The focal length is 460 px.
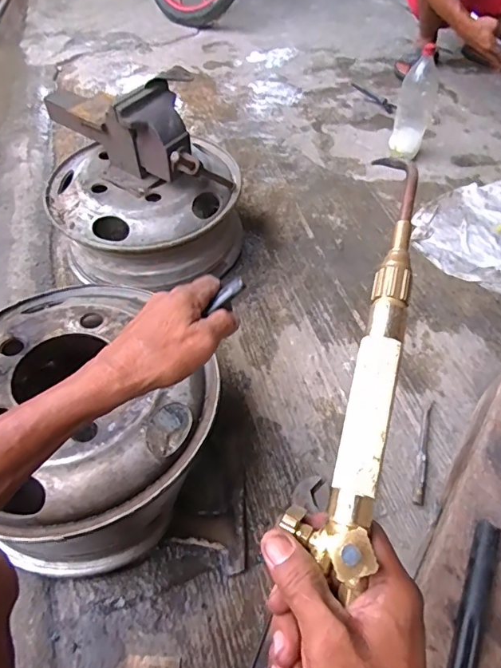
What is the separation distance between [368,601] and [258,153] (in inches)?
56.97

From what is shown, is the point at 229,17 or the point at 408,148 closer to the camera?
the point at 408,148

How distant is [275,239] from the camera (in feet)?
4.025

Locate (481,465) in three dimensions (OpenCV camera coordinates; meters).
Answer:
(0.321, 0.183, 0.645)

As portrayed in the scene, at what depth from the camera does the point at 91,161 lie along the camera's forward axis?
3.496ft

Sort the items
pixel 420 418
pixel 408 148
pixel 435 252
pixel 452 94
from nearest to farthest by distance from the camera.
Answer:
pixel 420 418 < pixel 435 252 < pixel 408 148 < pixel 452 94

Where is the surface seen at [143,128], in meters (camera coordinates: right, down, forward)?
(-0.201, -0.384, 0.847)

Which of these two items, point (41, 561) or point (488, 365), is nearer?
point (41, 561)

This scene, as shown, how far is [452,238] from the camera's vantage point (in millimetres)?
1205

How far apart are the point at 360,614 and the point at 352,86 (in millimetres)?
1936

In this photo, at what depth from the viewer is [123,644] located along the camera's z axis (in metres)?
0.643

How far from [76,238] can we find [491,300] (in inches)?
36.84

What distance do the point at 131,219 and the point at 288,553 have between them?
0.804 meters

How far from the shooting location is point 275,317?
1026 millimetres

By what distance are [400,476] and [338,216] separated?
701 mm

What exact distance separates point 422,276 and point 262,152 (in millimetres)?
705

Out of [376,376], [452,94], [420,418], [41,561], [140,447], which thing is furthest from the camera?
[452,94]

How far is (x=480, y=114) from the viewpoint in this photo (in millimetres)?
1669

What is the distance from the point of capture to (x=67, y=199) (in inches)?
38.96

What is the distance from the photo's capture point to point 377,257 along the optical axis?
1.131 metres

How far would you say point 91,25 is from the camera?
237.2 cm

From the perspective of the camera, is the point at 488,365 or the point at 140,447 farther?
the point at 488,365

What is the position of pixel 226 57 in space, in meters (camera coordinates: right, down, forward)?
(-0.110, -1.236, 2.035)
